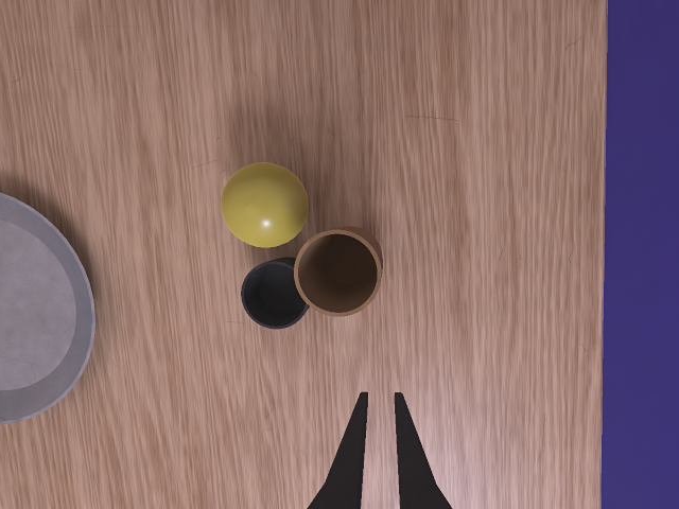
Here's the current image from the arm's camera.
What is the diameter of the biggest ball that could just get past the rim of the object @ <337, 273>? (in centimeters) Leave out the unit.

3

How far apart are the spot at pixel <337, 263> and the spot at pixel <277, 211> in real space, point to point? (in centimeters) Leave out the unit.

5

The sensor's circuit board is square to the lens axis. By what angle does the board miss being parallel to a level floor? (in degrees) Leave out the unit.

10

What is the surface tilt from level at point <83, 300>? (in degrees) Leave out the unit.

27

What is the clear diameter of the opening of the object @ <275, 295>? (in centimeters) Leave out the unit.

3

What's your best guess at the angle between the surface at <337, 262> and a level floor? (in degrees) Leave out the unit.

0

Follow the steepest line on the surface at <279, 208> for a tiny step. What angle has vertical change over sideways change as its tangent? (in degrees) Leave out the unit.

35

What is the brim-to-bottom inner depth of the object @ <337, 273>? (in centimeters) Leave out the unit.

5

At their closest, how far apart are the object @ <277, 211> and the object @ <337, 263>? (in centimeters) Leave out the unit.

1

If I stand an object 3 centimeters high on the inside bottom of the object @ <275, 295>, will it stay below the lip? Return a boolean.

false

